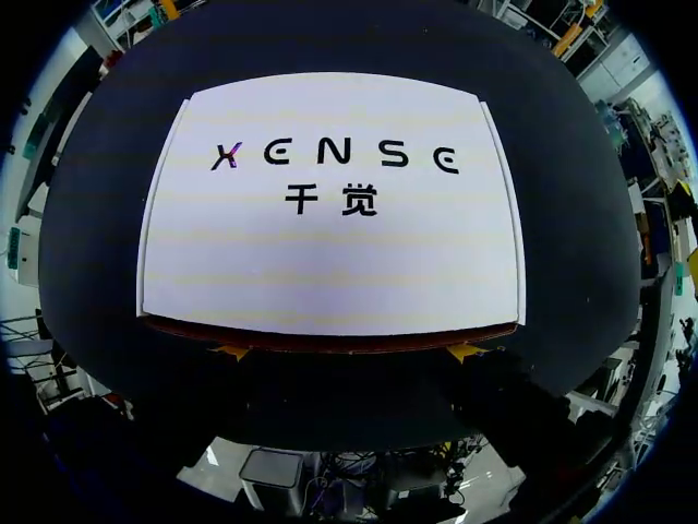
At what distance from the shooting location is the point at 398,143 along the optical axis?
0.300 ft

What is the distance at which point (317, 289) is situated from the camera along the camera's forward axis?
81 mm

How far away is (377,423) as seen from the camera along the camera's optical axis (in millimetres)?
116

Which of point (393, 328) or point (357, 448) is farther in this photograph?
point (357, 448)

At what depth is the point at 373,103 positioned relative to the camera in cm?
9.6

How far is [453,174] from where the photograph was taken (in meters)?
0.090

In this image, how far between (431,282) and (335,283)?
3.6cm

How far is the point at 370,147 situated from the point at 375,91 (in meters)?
0.040

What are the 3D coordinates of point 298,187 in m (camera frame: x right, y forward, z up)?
(-0.021, 0.087, 0.028)

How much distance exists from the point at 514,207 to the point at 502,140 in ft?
0.344

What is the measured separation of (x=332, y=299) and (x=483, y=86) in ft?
0.796

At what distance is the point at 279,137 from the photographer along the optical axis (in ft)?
0.301

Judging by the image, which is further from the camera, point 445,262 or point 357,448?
point 357,448

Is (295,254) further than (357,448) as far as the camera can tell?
No

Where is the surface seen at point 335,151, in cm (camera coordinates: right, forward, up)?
(-0.7, 9.1, 4.5)

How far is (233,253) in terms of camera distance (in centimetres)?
8.2

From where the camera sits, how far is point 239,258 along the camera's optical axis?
82mm

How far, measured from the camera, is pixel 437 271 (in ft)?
0.272

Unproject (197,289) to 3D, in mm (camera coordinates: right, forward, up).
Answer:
(-63, 80, -14)

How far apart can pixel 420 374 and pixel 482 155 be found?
12.6 cm

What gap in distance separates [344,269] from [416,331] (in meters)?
0.035
